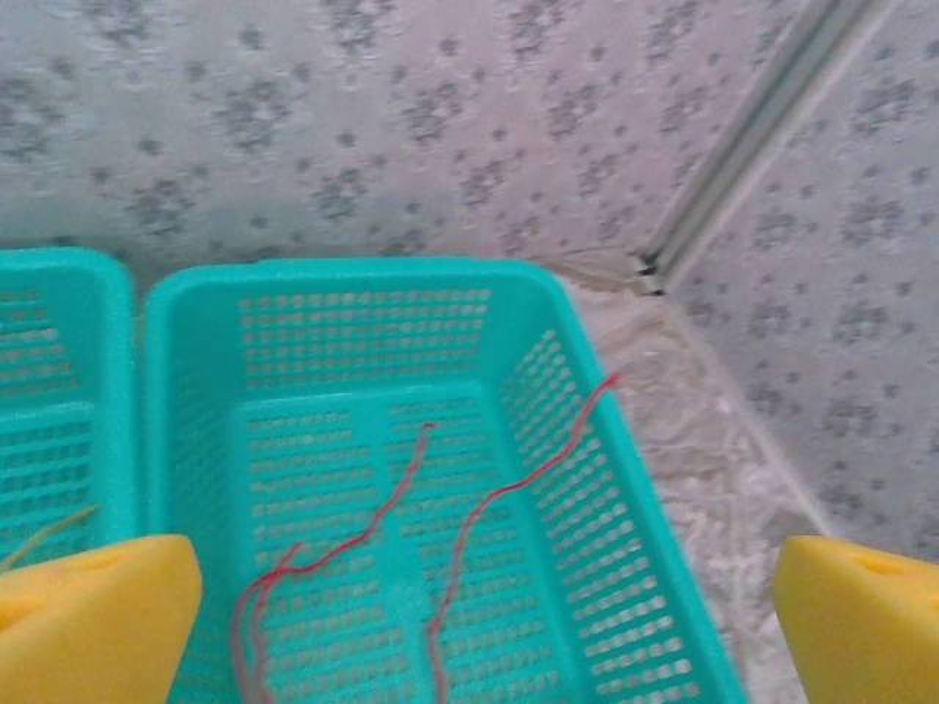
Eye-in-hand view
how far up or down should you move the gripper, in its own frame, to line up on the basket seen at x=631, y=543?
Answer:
Down 165 millimeters.
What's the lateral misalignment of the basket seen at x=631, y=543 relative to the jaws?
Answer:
Right 84 millimeters.
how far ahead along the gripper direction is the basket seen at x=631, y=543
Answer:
178 millimeters.
